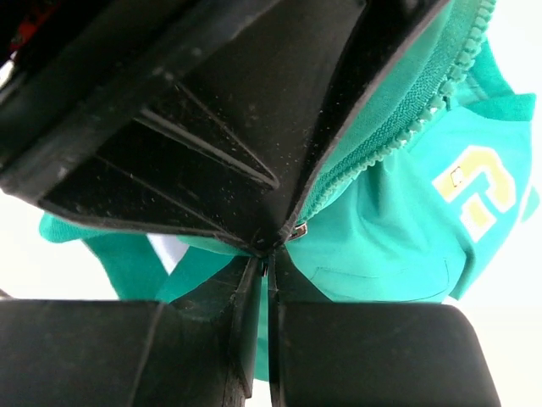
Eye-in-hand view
Let me know how far beyond the point at [208, 199] the point at [404, 215] sits along the viewing direction.
A: 26 millimetres
B: 119 millimetres
C: 12 millimetres
D: 56 millimetres
B
What's the z-distance of the point at [105, 248] from the camera?
A: 246 millimetres
B: 520 millimetres
A
How much farther off is the point at [356, 286] than the point at [269, 146]?
A: 317 millimetres
B: 521 millimetres
C: 193 millimetres
D: 117 millimetres
D
I need the depth offset of the point at [378, 256] relative to the point at [272, 106], please.
A: 128 millimetres
B: 269 millimetres
A
